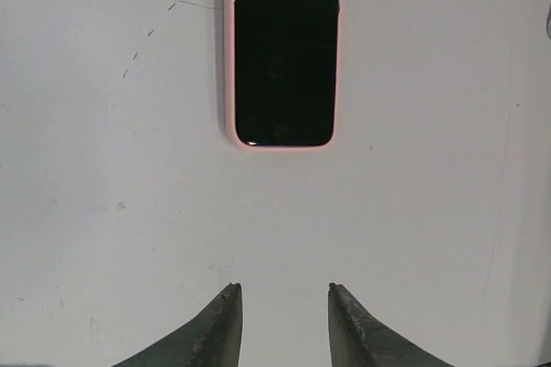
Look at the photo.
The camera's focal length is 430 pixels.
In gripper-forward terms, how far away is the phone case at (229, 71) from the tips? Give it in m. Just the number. 0.157
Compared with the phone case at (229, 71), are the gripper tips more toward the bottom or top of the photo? bottom
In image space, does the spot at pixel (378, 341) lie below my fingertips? yes
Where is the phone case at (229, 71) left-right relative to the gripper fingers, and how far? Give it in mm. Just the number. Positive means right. -33
